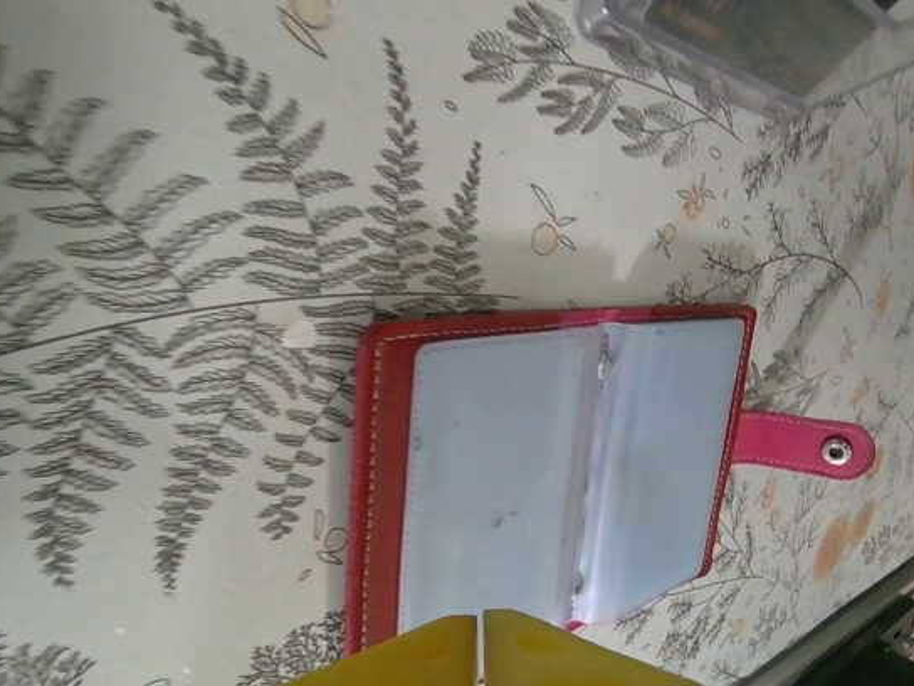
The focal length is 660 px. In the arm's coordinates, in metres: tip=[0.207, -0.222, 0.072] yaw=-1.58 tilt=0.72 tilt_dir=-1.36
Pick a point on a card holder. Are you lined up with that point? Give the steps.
Card holder: at (543, 454)
Where the gripper would land if it went straight down: (294, 507)
Gap right in the picture ~ 0.063 m
Gap up in the picture ~ -0.002 m
Picture right, in the arm's axes = (cos(yaw), sin(yaw)) = (cos(-1.58), sin(-1.58)) = (-0.009, -1.000)
Picture up, in the arm's axes = (-sin(yaw), cos(yaw)) = (1.000, -0.009)
Move = gap right * picture right + gap up * picture up = 0.063 * (-0.009, -1.000) + (-0.002) * (1.000, -0.009) = (-0.003, -0.063) m
Goal = tip + move = (0.207, -0.222) + (-0.003, -0.063) = (0.204, -0.285) m
Length of the move = sqrt((-0.003)**2 + (-0.063)**2) = 0.063 m
Lined up (within 0.02 m)? 0.063 >= 0.02, so no
